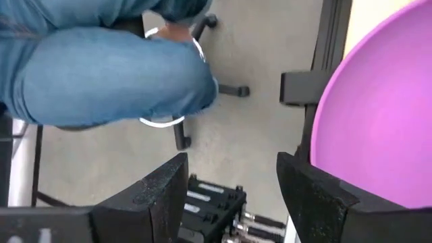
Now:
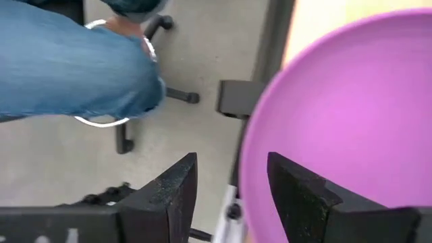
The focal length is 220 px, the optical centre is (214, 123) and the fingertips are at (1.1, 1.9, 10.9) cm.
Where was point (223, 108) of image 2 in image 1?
[285, 99]
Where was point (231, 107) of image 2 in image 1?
[294, 97]
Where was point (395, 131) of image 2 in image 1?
out of view
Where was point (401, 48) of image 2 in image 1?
out of view
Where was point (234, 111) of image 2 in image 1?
[297, 100]
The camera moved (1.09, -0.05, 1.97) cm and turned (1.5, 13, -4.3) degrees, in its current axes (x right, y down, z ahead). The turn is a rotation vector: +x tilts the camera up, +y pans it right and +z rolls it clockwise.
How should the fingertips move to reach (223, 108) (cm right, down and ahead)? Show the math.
In image 1: (285, 99)
Lens distortion: small, but there's too little parallax to triangulate reliably
Depth: about 16.5 cm
Right of the camera = (x - centre x) * depth / focal length = (223 - 214) * 16.5 / 220 = 0.7 cm
Down from the camera = (y - centre y) * depth / focal length = (108 - 123) * 16.5 / 220 = -1.1 cm
From the fingertips = (right, down, depth) - fingertips = (0.7, -1.1, 16.5) - (1.1, 1.9, 10.9) = (-0.4, -3.0, 5.6) cm
Would the fingertips close on that exact spot? no
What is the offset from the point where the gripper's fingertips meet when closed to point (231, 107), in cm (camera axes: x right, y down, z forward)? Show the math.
In image 1: (294, 97)
Lens distortion: small
Corrected for the turn = (294, 97) rotated by (-1.5, -13, 4.3) degrees = (242, 108)
Parallax in x = 242 - 231 = 11 px
Pixels from centre = 242 - 214 = 28 px
Depth = (focal length * move right - pixels from centre * move ahead) / parallax = (220 * 1.09 - 28 * 1.97) / 11 = (239.8 - 55.16) / 11 = 184.64 / 11 = 16.8 cm
Right of the camera = (x - centre x) * depth / focal length = (231 - 214) * 16.8 / 220 = 1.3 cm
Down from the camera = (y - centre y) * depth / focal length = (107 - 123) * 16.8 / 220 = -1.2 cm
From the fingertips = (right, down, depth) - fingertips = (1.3, -1.2, 16.8) - (1.1, 1.9, 10.9) = (0.2, -3.1, 5.9) cm
Would the fingertips close on that exact spot? no
